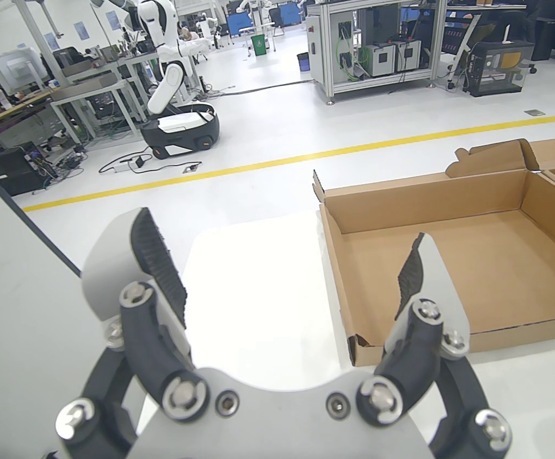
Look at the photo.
Input: I'd like to know the distance between point (251, 351) and point (22, 110). Use centimetres. Roughly is fine.
Output: 421 centimetres
Input: distance from camera to point (22, 110) in centimetres? Roughly is fine.
Output: 286 centimetres
Input: how far point (249, 15) from point (223, 109)
Use centimetres. Roughly is fine.
Output: 435 centimetres
